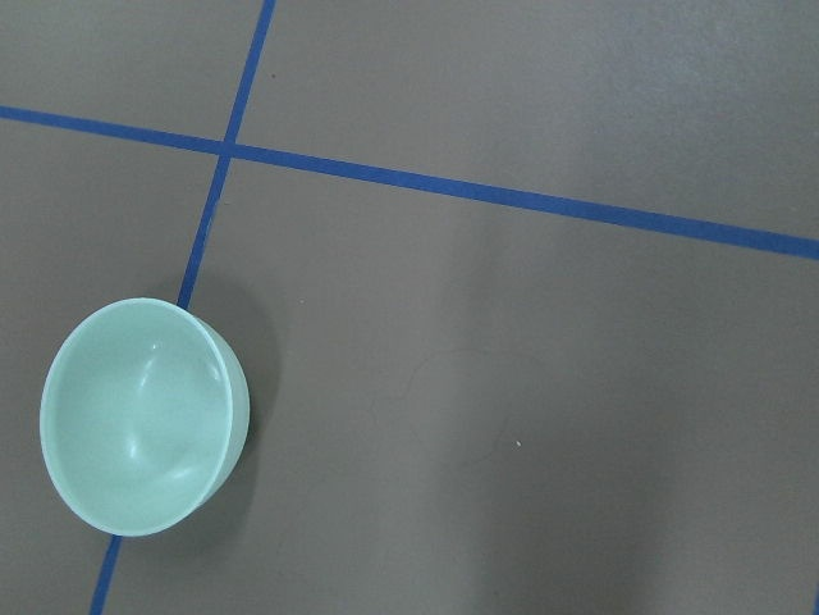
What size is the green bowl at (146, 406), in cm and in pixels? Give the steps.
Physical size ~ 13.7 cm
Opposite edges: (60, 495), (219, 336)
Apparent size = sqrt((219 - 60)**2 + (495 - 336)**2) = 225 px
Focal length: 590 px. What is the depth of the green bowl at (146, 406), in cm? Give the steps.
Distance = focal length * physical size / apparent size = 590 * 13.7 / 225 = 35.9 cm
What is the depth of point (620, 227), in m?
0.34
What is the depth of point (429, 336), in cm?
35.9
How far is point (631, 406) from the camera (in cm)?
32.3
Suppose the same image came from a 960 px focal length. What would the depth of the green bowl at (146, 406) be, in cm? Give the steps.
Distance = focal length * physical size / apparent size = 960 * 13.7 / 225 = 58.5 cm
